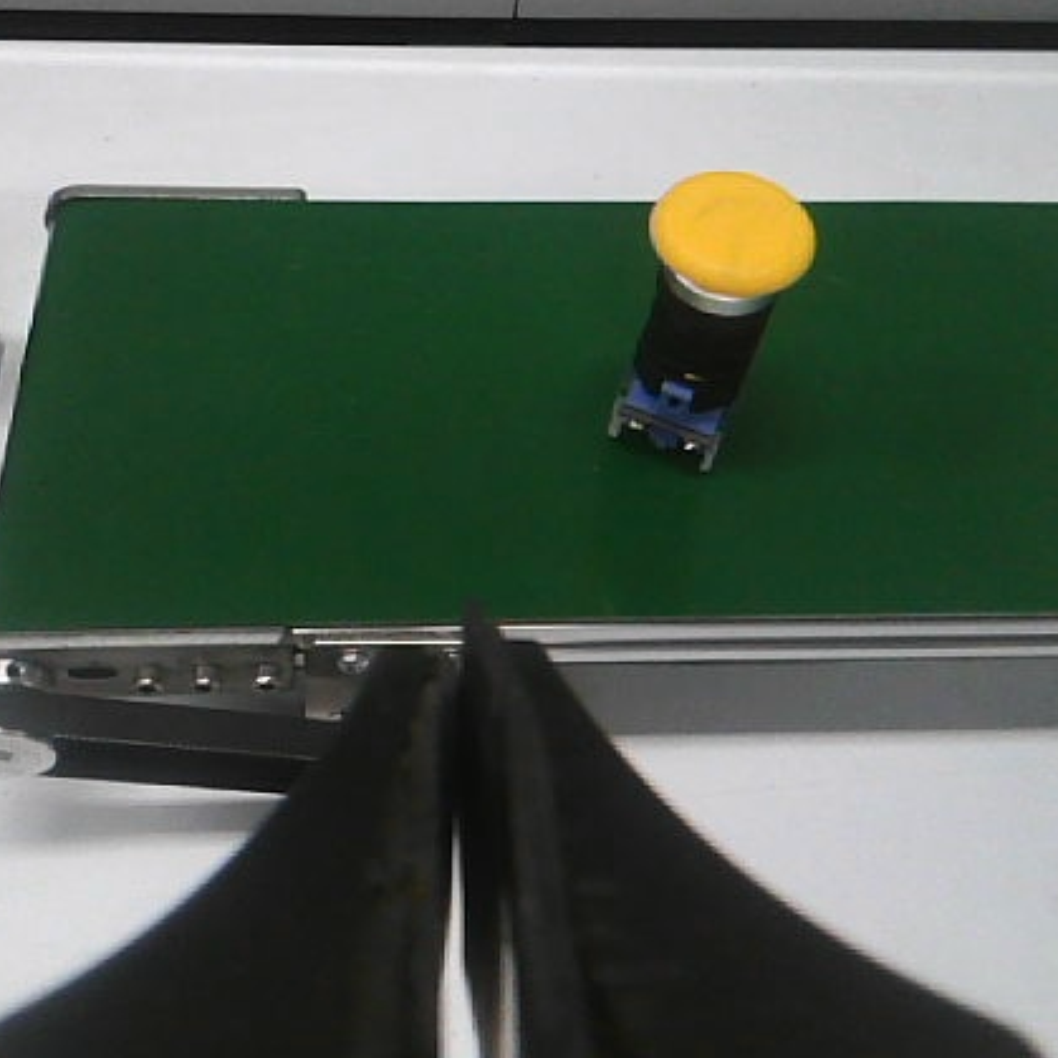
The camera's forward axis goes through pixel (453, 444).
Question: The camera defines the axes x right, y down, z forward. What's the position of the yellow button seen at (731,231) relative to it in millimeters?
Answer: [64, -49, 287]

